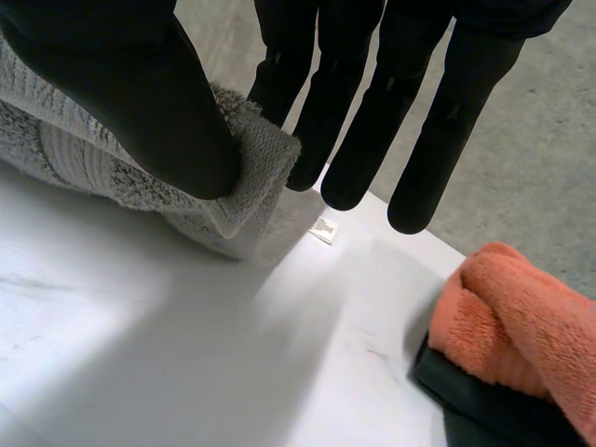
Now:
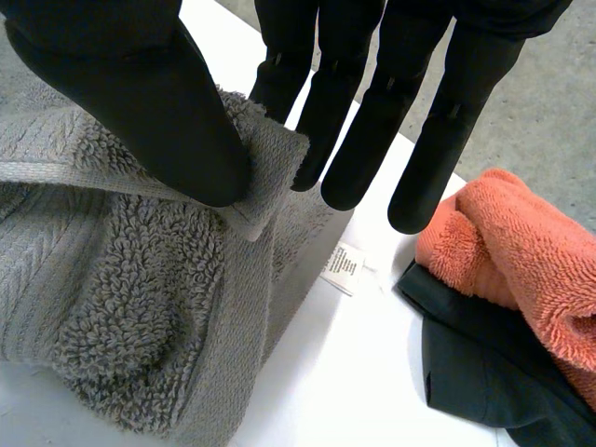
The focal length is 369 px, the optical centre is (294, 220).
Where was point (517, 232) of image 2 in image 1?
[540, 317]
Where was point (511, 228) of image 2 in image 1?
[533, 312]
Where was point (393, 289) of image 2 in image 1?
[407, 376]
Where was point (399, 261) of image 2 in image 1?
[410, 340]
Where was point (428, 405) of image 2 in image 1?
out of view
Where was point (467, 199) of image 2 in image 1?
[474, 277]
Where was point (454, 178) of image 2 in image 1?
[446, 247]
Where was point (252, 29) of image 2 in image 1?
hidden
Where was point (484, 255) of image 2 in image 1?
[504, 339]
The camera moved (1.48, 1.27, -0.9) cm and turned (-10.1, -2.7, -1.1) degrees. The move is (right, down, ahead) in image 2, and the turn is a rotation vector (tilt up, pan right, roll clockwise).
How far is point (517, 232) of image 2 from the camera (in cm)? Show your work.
Match in image 1: (540, 317)
Lens distortion: small
Corrected for the turn = (540, 317) rotated by (10.1, 2.7, 1.1) degrees = (556, 257)
Shift in x = 556 − 517 = 39 px
Pixels from centre = 556 − 294 = 262 px
Depth = (focal length × move right − pixels from centre × move ahead) / shift = (369 × 1.48 − 262 × (-0.9)) / 39 = (546.12 − (-235.8)) / 39 = 781.92 / 39 = 20.0 cm
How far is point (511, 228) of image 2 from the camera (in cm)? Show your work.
Match in image 1: (533, 312)
Lens distortion: small
Corrected for the turn = (533, 312) rotated by (10.1, 2.7, 1.1) degrees = (550, 252)
Shift in x = 550 − 511 = 39 px
Pixels from centre = 550 − 294 = 256 px
Depth = (focal length × move right − pixels from centre × move ahead) / shift = (369 × 1.48 − 256 × (-0.9)) / 39 = (546.12 − (-230.4)) / 39 = 776.52 / 39 = 19.9 cm
